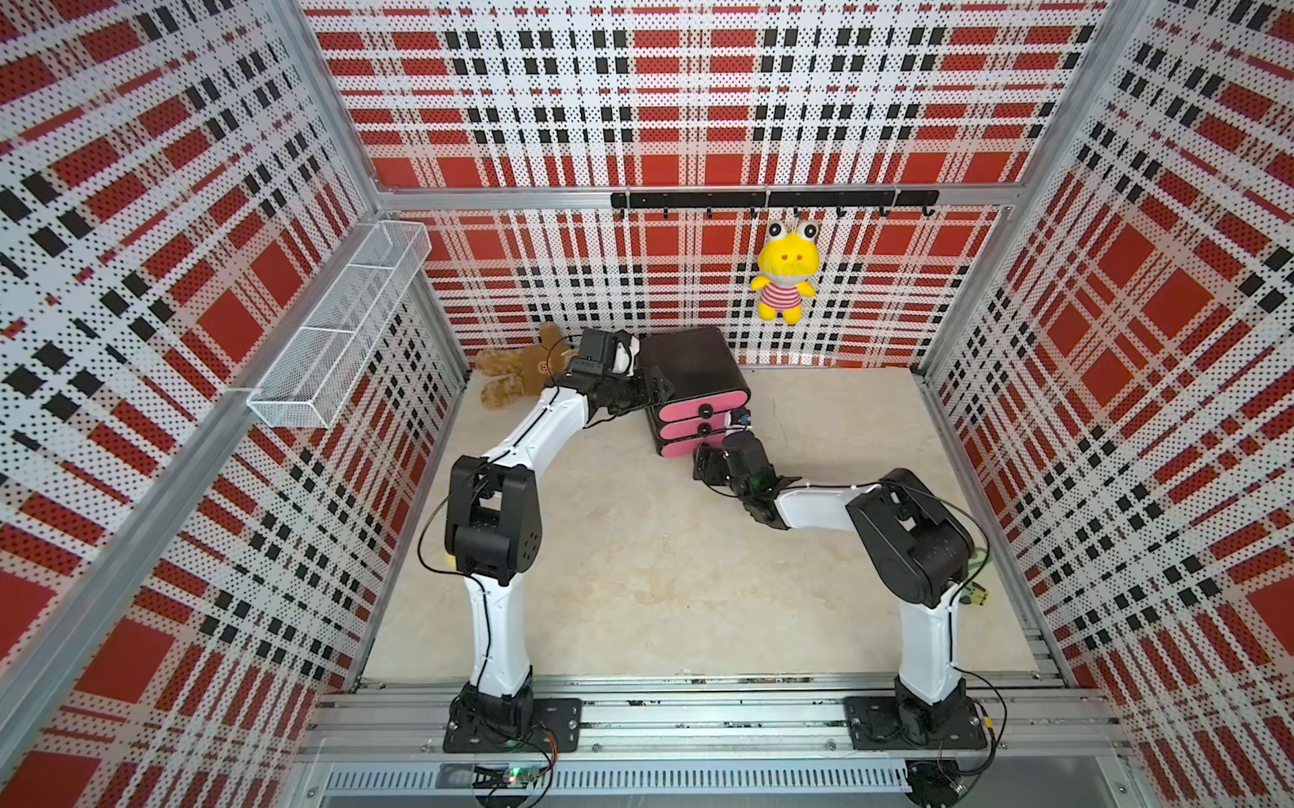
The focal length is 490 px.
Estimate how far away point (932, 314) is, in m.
1.155
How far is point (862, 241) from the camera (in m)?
1.022
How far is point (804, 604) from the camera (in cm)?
87.5
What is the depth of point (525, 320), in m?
1.188
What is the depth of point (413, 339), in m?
1.077
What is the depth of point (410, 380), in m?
1.065
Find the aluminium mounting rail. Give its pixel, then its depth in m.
(716, 719), 0.764 m
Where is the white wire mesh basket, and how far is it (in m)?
(351, 312), 0.803 m
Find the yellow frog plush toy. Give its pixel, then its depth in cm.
(787, 256), 93.7 cm
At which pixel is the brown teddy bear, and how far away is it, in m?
(513, 374), 1.148 m
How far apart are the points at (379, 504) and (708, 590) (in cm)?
64.3
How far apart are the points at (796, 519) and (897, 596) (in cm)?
18.2
